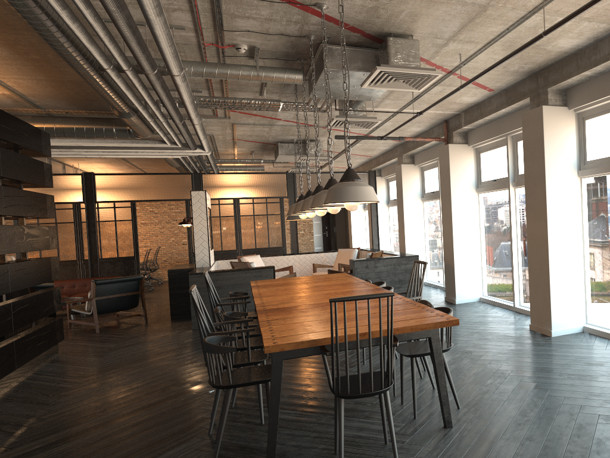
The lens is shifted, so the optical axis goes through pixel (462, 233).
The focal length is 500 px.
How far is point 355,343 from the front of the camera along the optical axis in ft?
10.2

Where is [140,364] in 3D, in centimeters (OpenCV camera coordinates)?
(-352, 143, 543)

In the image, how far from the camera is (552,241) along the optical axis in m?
5.75

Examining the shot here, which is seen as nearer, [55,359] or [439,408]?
[439,408]

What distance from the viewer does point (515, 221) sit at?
24.3 feet

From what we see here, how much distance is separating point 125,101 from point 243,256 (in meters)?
5.11

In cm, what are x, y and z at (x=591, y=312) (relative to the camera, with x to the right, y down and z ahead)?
(156, 93, 593)

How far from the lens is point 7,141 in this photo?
5.14 m

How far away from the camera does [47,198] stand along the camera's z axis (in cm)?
604

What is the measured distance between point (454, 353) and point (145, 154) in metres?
6.33

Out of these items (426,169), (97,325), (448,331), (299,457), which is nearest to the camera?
(299,457)

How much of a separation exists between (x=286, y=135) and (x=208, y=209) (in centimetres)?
188

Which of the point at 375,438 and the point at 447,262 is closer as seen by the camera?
the point at 375,438

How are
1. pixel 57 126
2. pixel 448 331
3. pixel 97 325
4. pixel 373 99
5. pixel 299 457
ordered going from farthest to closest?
pixel 97 325 → pixel 57 126 → pixel 373 99 → pixel 448 331 → pixel 299 457

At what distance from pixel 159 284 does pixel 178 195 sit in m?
4.51

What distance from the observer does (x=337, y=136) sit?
7.62m

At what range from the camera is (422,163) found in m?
10.5

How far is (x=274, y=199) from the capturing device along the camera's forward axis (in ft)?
41.3

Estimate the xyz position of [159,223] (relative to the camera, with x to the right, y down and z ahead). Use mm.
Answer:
(-9022, -300, 14791)

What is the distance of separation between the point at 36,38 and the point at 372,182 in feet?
28.0

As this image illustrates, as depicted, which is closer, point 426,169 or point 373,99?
point 373,99

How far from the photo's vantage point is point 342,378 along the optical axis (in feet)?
10.1

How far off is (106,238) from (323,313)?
10331mm
